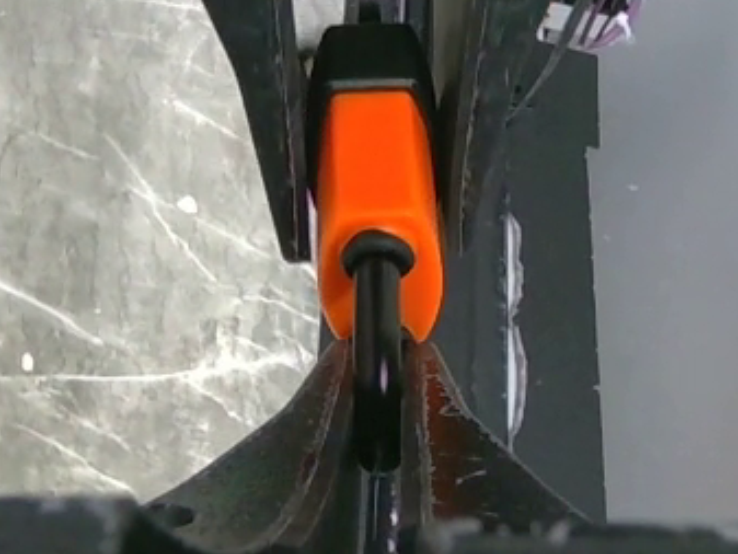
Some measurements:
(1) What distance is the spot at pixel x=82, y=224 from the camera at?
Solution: 42.4 cm
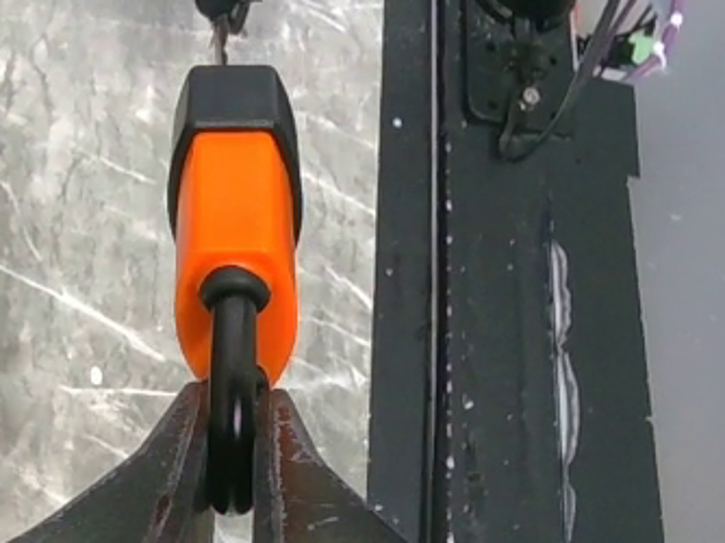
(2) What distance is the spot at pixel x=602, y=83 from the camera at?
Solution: 54.4 cm
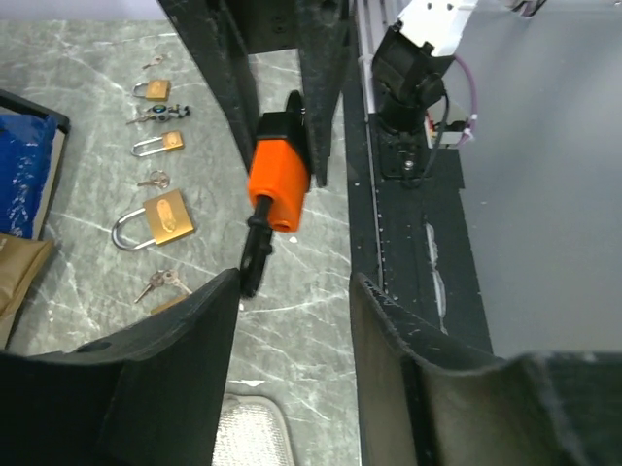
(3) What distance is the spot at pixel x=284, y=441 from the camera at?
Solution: 38.6 cm
